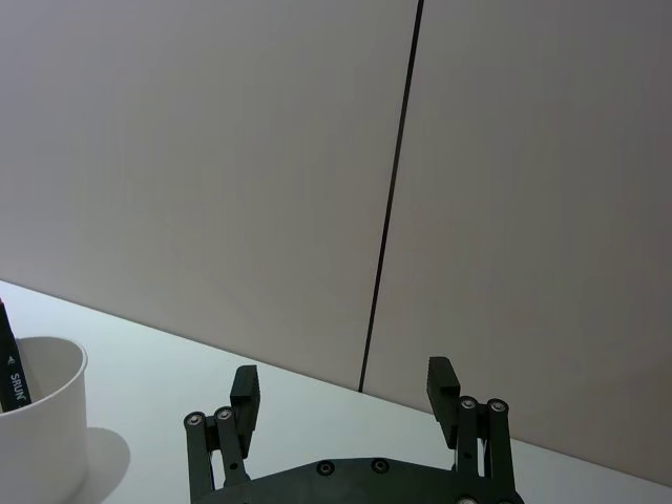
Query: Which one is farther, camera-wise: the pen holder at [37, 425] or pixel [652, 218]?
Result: Pixel [652, 218]
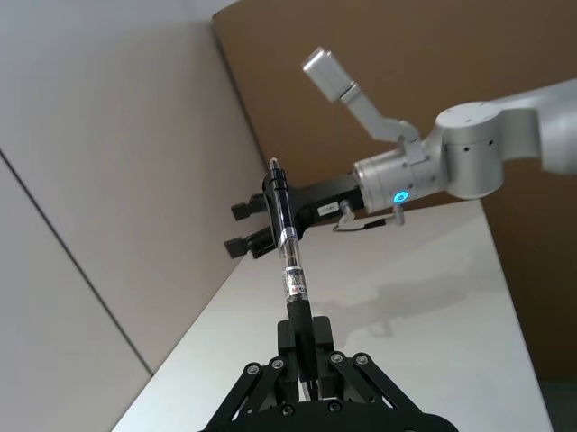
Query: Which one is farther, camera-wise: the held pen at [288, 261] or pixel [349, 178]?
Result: Pixel [349, 178]
